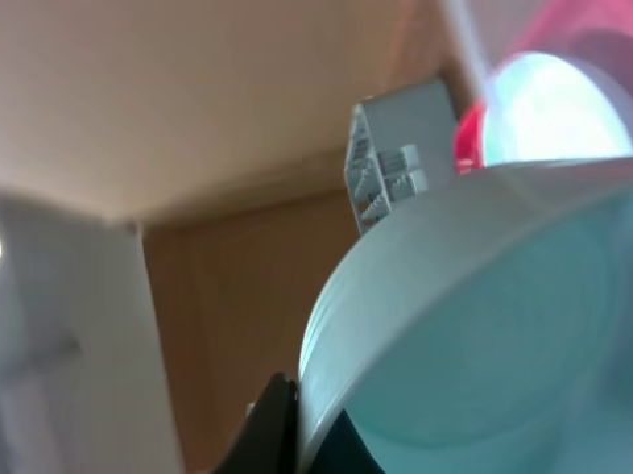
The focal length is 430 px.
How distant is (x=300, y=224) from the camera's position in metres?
1.048

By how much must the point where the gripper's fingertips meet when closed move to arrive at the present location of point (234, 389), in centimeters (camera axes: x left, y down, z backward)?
(19.1, 32.5, -90.9)

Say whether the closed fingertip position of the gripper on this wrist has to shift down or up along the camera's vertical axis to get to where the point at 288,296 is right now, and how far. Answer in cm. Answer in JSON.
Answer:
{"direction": "down", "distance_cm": 11.0}

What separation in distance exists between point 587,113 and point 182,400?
39.17 inches

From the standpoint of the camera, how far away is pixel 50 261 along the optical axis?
90.59 inches

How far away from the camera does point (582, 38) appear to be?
24.4 centimetres

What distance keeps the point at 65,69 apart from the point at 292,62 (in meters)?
0.301

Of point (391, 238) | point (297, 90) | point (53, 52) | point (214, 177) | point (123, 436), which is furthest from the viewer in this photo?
point (123, 436)

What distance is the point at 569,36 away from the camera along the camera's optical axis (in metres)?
0.254

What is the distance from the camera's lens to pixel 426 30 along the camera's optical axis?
52.0 cm

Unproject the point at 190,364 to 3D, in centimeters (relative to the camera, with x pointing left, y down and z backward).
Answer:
(30.0, 30.3, -100.6)

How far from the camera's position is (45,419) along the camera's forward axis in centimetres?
213.6

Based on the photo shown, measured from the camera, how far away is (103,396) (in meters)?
2.491

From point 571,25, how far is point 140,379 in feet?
9.706

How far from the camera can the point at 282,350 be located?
40.02 inches

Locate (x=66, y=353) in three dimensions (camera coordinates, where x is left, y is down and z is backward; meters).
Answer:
(1.391, 0.650, -2.309)

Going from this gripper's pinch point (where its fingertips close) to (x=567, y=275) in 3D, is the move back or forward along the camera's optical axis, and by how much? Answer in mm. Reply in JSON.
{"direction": "forward", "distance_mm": 47}

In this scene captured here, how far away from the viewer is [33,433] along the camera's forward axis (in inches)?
81.23

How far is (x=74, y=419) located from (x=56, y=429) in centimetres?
11.6

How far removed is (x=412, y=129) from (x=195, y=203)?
64.2 centimetres

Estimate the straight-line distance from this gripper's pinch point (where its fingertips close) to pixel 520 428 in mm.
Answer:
100

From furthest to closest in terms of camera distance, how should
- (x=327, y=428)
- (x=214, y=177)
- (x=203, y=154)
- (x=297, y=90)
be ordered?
1. (x=214, y=177)
2. (x=203, y=154)
3. (x=297, y=90)
4. (x=327, y=428)

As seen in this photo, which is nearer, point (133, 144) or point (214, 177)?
point (133, 144)

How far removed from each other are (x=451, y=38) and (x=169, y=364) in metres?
0.900

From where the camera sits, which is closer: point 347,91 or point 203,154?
point 347,91

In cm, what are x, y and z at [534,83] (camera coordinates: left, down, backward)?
(-14.7, -10.4, -29.3)

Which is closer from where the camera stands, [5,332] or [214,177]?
[214,177]
